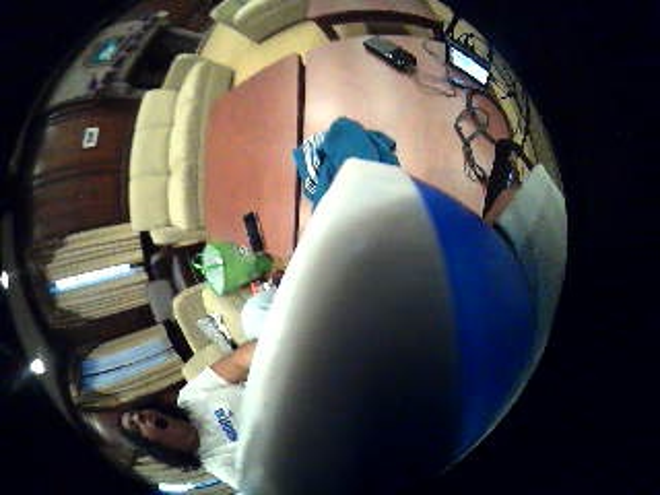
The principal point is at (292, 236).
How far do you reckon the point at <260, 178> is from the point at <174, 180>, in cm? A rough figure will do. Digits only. 107
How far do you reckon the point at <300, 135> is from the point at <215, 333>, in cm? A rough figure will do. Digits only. 109
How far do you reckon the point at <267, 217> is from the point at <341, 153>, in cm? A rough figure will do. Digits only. 32
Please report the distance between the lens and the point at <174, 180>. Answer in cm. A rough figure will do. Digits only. 109
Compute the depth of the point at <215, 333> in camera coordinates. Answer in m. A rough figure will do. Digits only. 0.82
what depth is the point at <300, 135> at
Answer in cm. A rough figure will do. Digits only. 43
